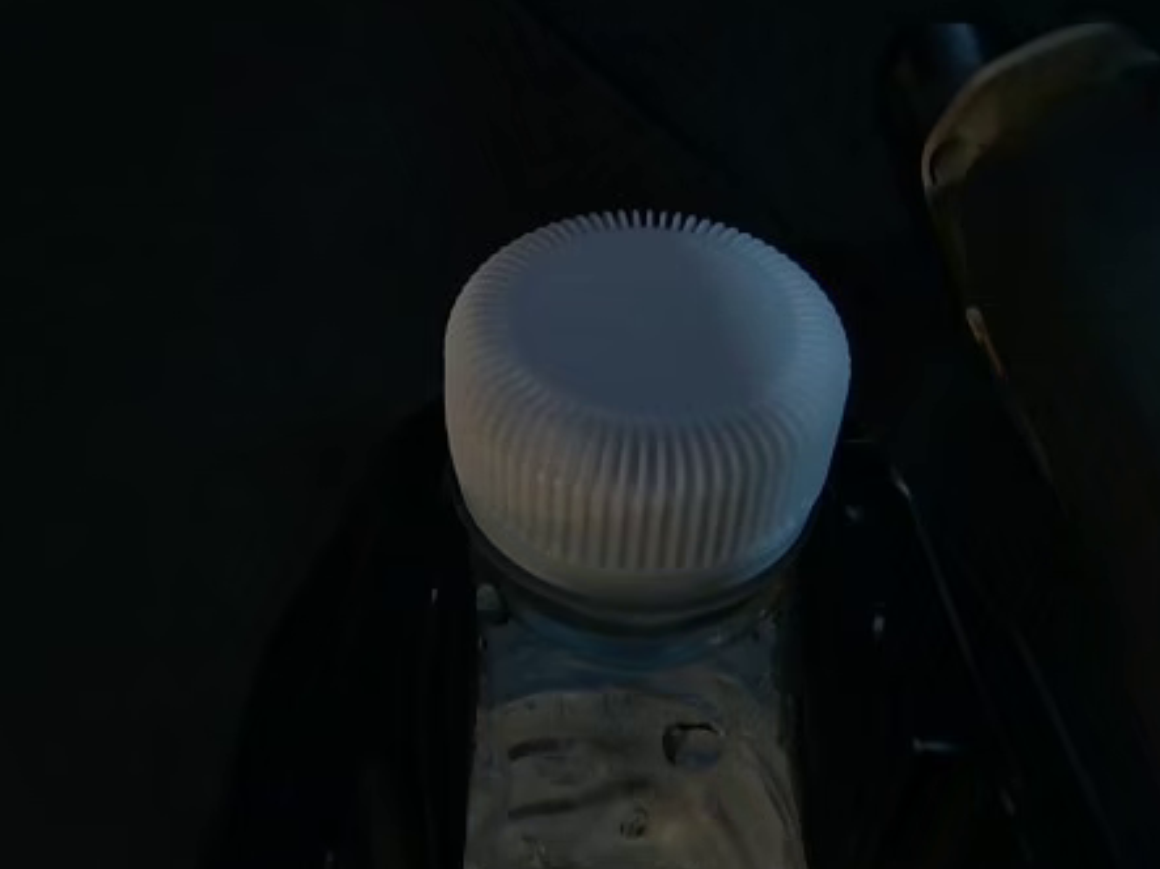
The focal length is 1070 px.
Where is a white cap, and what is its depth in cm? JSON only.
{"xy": [645, 362], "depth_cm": 7.2}
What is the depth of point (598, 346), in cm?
7.3
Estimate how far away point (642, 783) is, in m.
0.08
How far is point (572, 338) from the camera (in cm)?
7.3
